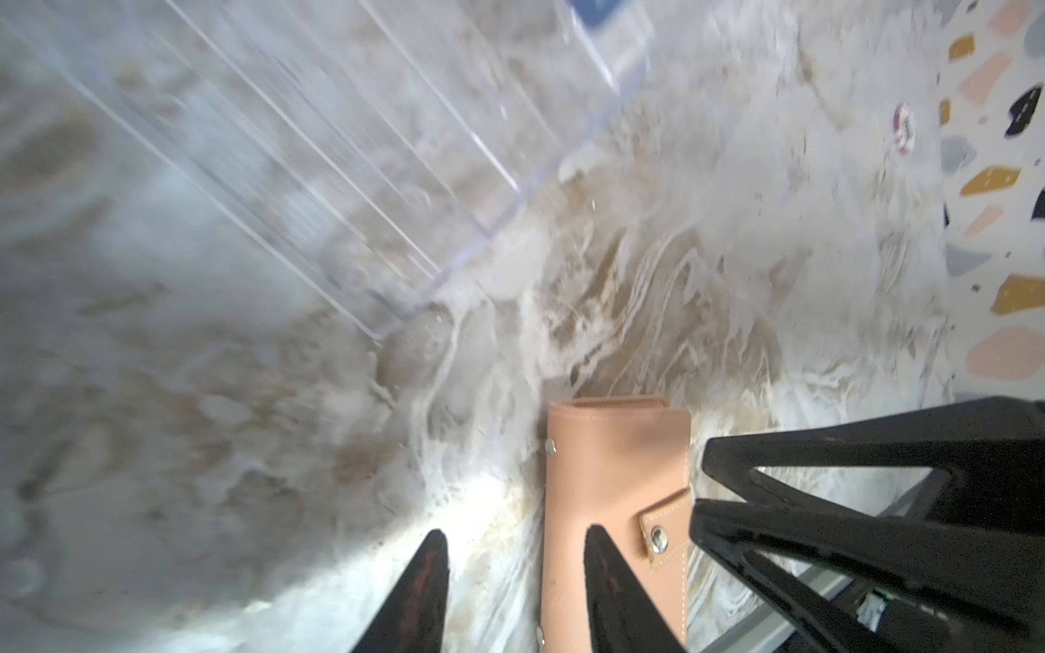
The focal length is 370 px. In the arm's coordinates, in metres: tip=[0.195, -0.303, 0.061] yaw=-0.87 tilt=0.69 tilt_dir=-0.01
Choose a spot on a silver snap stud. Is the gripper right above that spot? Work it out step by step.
Silver snap stud: at (658, 536)
Spot straight below the gripper: (447, 490)
Offset right in the picture ~ 0.086 m
Offset up in the picture ~ -0.025 m
Picture right, in the arm's axes = (cos(yaw), sin(yaw)) = (cos(-0.87), sin(-0.87)) = (0.645, -0.764)
Picture up, in the arm's axes = (-sin(yaw), cos(yaw)) = (0.764, 0.645)
Move = offset right * picture right + offset up * picture up = 0.086 * (0.645, -0.764) + (-0.025) * (0.764, 0.645) = (0.036, -0.082) m
New position = tip + move = (0.195, -0.303) + (0.036, -0.082) = (0.231, -0.385) m
Length of the move = sqrt(0.036**2 + (-0.082)**2) = 0.090 m
Lined up (within 0.02 m)? 0.090 >= 0.02, so no
